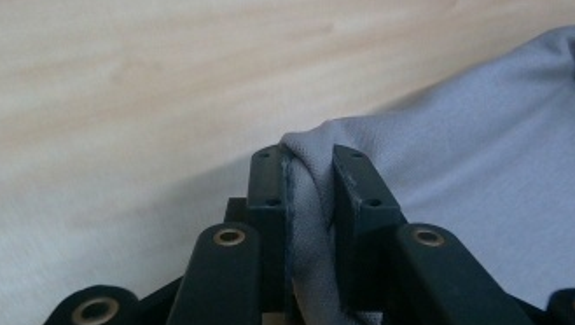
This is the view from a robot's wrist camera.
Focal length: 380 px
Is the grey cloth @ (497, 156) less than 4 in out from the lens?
No
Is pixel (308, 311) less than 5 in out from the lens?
Yes
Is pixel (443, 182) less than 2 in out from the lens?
No
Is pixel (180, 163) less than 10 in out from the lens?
Yes
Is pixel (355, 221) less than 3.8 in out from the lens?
Yes
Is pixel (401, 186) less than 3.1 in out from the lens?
No
